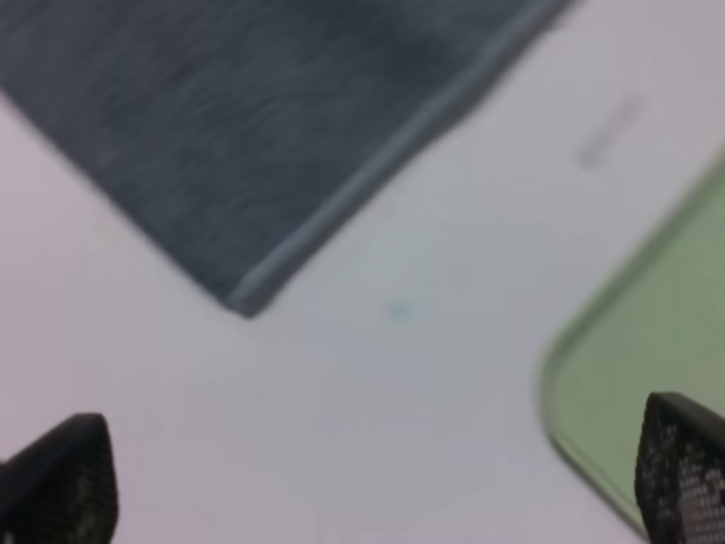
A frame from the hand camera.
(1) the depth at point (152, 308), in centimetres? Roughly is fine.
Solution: 29 centimetres
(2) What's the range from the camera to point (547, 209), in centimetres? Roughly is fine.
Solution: 30 centimetres
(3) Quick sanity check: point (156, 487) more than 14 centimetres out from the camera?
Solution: yes
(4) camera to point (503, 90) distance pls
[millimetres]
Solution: 304 millimetres
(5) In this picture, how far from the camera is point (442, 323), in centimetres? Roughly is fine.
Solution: 30 centimetres
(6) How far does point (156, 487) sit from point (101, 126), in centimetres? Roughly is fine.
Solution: 15 centimetres
